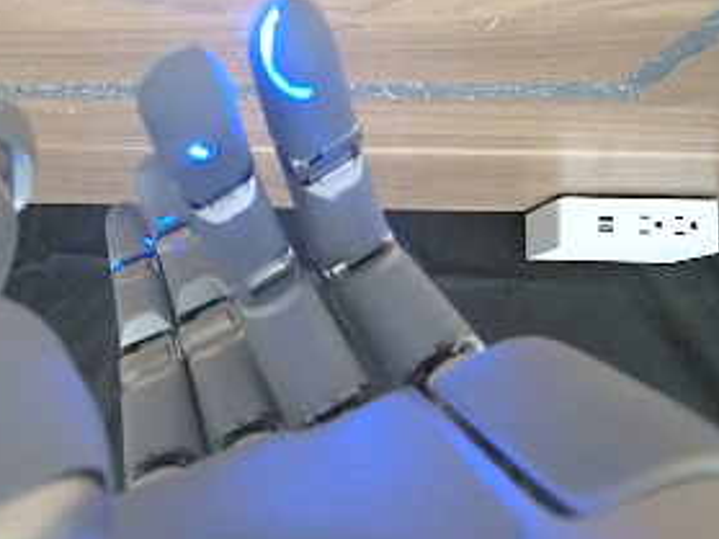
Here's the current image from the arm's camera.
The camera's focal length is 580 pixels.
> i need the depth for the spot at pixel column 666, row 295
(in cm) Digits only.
63.1
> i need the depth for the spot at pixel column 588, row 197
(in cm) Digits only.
56.2
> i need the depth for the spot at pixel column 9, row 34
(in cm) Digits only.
25.7
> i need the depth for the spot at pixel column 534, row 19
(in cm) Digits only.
28.6
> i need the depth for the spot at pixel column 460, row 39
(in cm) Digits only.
29.6
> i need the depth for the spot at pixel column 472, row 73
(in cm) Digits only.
33.1
